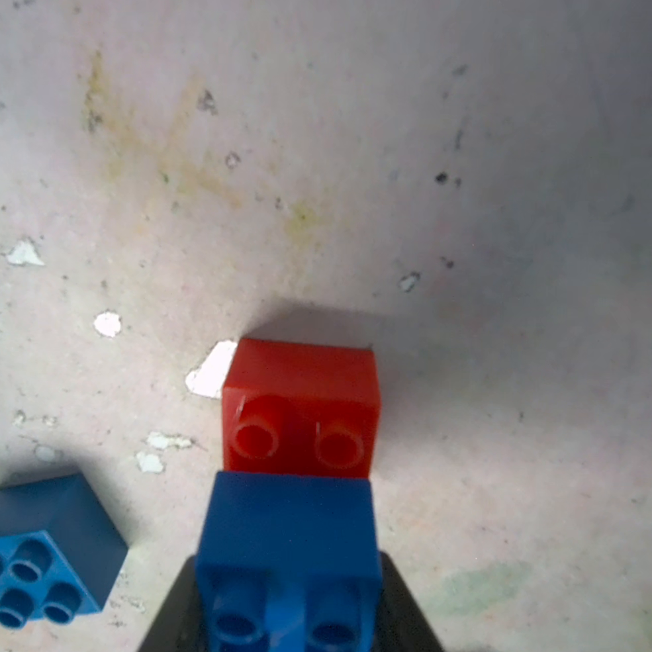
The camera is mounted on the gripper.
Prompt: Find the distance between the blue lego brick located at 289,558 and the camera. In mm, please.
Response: 75

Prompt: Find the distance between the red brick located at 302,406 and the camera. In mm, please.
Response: 86

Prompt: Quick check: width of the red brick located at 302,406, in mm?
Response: 31

